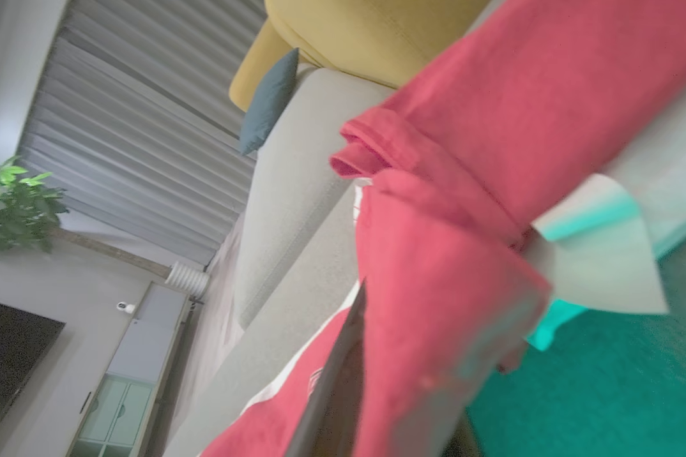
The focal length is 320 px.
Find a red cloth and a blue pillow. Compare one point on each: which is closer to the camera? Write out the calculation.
Red cloth: pixel (533, 100), depth ≈ 11.9 cm
Blue pillow: pixel (274, 89), depth ≈ 145.5 cm
Comparison: 11.9 < 145.5
Answer: red cloth
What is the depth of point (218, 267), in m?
3.25
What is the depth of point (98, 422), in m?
1.77
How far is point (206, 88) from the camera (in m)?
3.05
